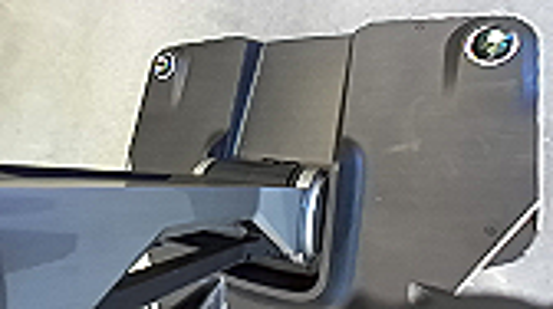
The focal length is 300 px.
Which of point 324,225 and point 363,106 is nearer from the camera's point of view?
point 324,225

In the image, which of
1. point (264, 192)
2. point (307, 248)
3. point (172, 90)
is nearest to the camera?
point (264, 192)

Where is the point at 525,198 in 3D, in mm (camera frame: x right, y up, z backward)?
(277, -49, -329)

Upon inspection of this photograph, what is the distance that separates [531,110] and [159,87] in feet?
1.93

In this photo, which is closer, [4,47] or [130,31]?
[130,31]

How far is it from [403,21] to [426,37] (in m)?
0.04

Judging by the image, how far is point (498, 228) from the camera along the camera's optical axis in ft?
1.09

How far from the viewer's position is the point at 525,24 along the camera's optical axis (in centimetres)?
36.2

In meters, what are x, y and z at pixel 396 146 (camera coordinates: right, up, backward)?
(0.158, 0.012, -0.389)

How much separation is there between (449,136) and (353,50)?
0.18 metres

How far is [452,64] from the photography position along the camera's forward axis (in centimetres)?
38.6

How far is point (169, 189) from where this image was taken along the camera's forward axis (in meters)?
0.19

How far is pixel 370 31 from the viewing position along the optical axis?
438 mm

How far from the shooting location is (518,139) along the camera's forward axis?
344mm

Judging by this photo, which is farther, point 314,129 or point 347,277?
point 314,129

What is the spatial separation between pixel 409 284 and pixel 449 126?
20.0 cm

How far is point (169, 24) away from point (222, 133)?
65.2 centimetres

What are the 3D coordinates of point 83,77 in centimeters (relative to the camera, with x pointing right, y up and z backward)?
(-70.8, 28.9, -109.4)

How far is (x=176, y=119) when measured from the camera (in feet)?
1.83

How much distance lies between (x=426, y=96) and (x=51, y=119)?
1285 millimetres

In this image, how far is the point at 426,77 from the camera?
1.297 ft

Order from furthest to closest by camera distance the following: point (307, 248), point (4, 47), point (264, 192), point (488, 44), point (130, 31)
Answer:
point (4, 47)
point (130, 31)
point (488, 44)
point (307, 248)
point (264, 192)

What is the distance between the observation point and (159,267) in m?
0.21
